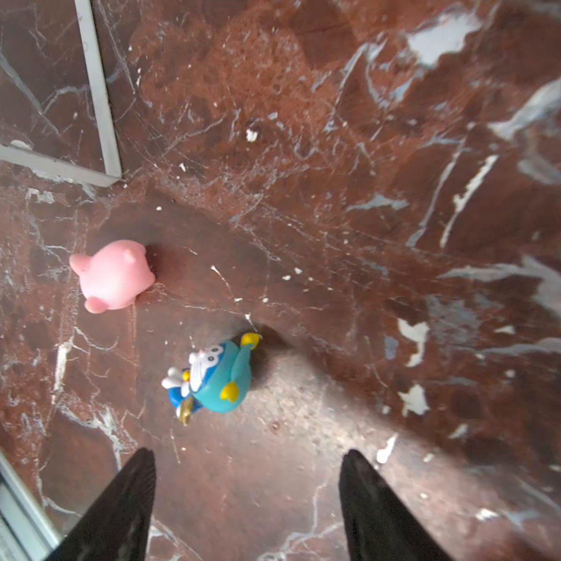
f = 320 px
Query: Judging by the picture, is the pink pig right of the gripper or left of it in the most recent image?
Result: Left
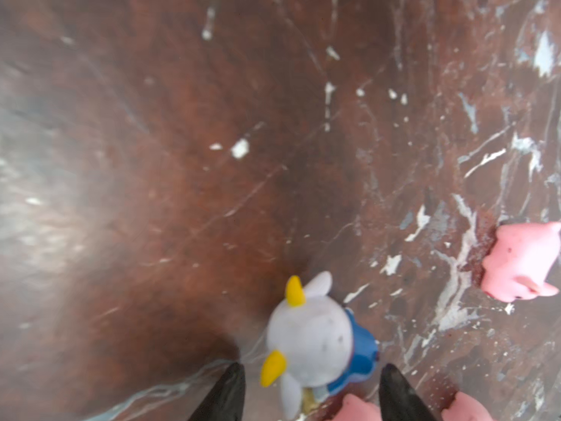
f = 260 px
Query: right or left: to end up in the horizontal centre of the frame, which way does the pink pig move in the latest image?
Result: Left
